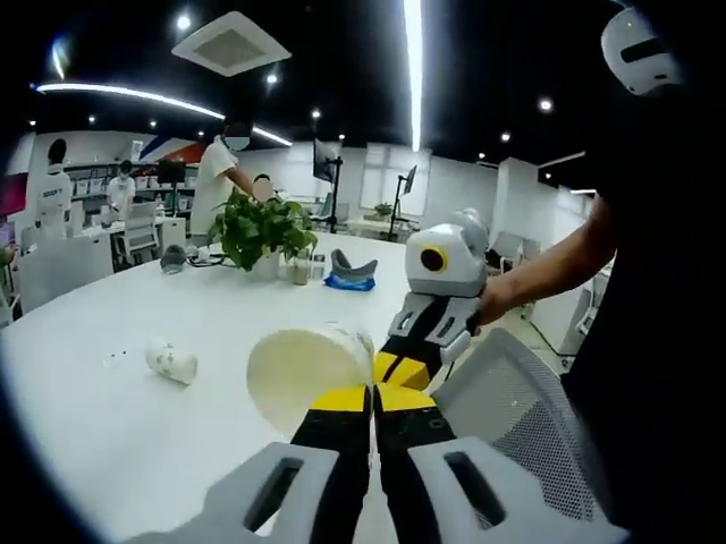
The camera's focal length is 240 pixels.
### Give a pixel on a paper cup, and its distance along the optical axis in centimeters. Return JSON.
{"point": [306, 380], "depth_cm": 11}

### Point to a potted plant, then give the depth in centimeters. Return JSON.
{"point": [261, 227], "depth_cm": 71}

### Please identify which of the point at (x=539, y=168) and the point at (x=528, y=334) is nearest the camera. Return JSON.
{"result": "point at (x=528, y=334)"}

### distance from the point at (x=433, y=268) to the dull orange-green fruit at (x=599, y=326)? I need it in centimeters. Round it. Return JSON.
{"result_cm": null}

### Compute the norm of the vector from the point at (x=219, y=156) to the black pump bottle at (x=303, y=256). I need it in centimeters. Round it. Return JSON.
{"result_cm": null}

